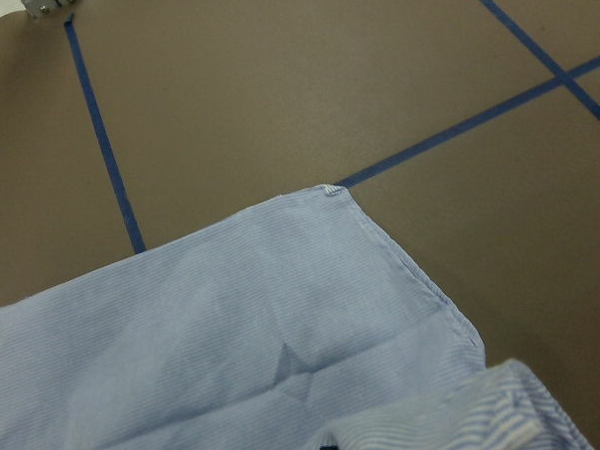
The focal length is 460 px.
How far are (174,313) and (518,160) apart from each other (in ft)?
0.975

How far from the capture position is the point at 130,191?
414 millimetres

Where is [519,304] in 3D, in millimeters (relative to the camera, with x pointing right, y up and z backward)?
(154, -56, -321)

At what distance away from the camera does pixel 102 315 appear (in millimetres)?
361

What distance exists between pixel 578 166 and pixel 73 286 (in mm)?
416

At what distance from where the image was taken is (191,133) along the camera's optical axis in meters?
0.433

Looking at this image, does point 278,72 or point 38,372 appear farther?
point 278,72

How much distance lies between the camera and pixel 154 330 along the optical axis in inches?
13.67

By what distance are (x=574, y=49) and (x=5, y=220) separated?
21.18 inches

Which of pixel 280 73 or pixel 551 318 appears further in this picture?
pixel 280 73

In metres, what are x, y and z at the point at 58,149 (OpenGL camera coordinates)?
(-0.235, 0.073, -0.449)

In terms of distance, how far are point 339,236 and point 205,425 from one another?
0.543ft

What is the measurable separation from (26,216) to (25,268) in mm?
53

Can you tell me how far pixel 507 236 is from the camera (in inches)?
13.52

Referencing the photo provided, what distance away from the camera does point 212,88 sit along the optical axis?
455 mm

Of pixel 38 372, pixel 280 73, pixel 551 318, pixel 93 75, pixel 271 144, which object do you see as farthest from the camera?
pixel 93 75

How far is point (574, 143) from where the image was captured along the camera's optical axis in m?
0.368

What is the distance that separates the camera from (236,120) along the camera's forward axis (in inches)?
17.01

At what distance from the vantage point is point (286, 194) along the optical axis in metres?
0.379

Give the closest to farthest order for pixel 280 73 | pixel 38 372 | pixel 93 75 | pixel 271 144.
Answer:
pixel 38 372, pixel 271 144, pixel 280 73, pixel 93 75

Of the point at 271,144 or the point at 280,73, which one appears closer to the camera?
the point at 271,144

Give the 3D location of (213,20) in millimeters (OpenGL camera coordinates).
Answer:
(-94, 221, -498)

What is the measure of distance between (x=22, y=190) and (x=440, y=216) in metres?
0.379
